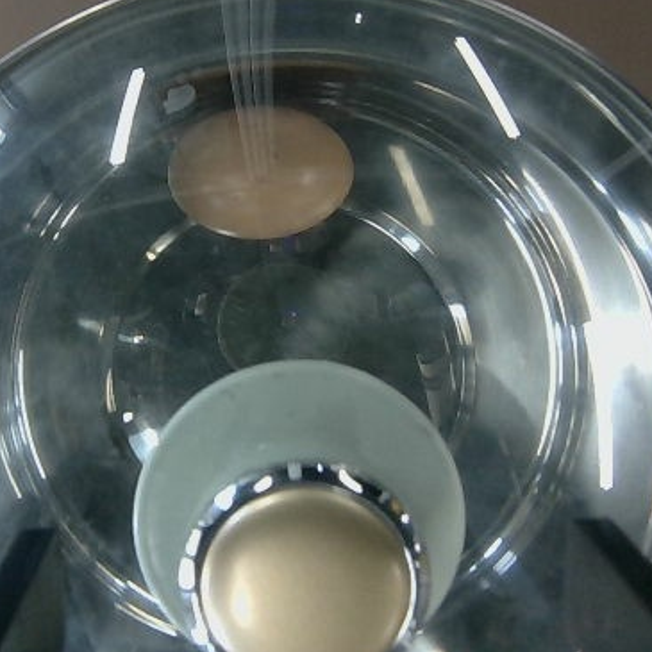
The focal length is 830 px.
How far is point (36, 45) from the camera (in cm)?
19.6
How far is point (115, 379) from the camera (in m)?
0.294
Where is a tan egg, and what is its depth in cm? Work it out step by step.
Location: (259, 174)
Endpoints: (168, 173), (352, 173)
Size in the image = 352 − 168 = 184 px
Actual size ≈ 5.8 cm
Depth = focal length × actual size ÷ size in the image = 830 × 5.8 ÷ 184 = 26.2 cm
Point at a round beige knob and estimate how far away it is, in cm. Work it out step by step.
Location: (306, 572)
Endpoints: (202, 576), (409, 576)
Size in the image = 409 − 202 = 207 px
Actual size ≈ 3.6 cm
Depth = focal length × actual size ÷ size in the image = 830 × 3.6 ÷ 207 = 14.4 cm
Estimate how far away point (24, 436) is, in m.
0.273
